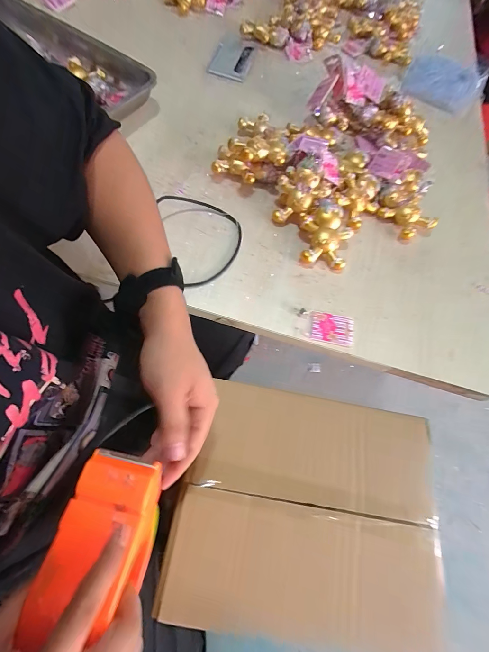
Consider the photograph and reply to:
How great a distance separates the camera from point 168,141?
1.777ft

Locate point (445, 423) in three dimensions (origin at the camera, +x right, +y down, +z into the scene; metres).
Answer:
(0.770, 0.375, 1.131)

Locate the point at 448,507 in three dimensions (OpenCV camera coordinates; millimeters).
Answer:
(718, 641, 1040)

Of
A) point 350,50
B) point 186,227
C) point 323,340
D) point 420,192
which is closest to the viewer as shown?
point 323,340

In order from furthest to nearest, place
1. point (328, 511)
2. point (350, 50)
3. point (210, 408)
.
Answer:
point (350, 50)
point (328, 511)
point (210, 408)

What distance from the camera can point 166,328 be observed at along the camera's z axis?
28.0 cm

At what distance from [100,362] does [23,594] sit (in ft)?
0.680

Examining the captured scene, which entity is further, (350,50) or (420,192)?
(350,50)

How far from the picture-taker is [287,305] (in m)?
0.439

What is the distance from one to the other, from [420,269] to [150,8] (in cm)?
86.0

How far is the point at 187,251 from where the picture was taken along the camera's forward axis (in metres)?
0.454

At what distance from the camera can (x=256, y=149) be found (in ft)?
1.536

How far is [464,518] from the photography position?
3.327 ft

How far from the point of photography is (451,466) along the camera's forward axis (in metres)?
1.080

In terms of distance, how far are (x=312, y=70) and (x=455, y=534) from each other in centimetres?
144.7

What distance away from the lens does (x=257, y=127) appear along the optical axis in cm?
54.7

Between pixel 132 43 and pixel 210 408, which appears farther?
pixel 132 43

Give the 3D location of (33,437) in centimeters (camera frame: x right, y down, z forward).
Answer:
(-20.3, 10.7, 28.3)

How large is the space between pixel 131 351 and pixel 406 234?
0.539 meters

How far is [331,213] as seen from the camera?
0.466 m

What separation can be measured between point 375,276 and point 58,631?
0.523 meters

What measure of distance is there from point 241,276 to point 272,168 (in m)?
0.216

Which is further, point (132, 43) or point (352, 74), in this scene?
point (132, 43)
